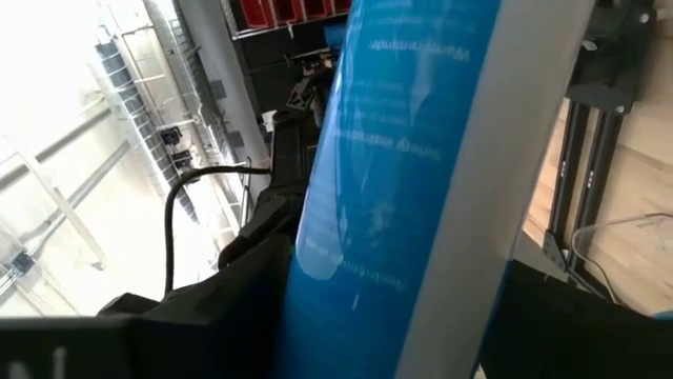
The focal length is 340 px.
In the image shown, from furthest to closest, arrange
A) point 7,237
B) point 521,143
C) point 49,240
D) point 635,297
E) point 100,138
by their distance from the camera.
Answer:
point 100,138, point 49,240, point 7,237, point 635,297, point 521,143

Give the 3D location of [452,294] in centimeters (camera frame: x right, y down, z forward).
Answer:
(2.1, 1.9, 6.3)

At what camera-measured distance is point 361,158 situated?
64 millimetres

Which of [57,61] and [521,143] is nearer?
[521,143]

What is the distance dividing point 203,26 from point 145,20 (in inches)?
29.23

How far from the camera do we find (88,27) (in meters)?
2.84

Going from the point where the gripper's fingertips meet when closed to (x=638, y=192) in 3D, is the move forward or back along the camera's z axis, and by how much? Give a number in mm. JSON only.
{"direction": "forward", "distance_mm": 352}

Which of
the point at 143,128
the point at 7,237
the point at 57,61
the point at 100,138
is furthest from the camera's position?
the point at 143,128

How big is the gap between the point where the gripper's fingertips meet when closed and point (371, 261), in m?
0.05

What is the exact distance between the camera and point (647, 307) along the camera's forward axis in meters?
0.50

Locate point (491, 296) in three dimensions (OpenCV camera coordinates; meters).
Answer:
(0.030, 0.020, 0.066)

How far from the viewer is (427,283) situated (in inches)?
2.44

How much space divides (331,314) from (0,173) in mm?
2952

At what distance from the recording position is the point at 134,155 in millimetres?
3407

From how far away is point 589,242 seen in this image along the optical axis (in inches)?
22.53

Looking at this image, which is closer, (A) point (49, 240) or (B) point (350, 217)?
(B) point (350, 217)

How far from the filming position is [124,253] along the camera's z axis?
10.083ft

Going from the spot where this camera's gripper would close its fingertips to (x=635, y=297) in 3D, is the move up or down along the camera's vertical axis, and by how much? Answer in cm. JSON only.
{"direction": "down", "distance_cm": 14.0}

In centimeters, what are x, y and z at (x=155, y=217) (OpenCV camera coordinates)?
(-196.6, 26.6, 361.1)

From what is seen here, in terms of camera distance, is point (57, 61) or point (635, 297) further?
point (57, 61)

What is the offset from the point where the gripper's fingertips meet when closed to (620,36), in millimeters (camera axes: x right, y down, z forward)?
(330, -207, 297)

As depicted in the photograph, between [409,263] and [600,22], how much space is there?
52.5cm

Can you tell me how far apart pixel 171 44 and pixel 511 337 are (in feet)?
14.00

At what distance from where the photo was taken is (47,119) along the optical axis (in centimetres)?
251.8

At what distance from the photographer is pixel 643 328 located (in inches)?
1.85

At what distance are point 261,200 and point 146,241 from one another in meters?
3.68

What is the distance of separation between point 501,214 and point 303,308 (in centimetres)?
4.4
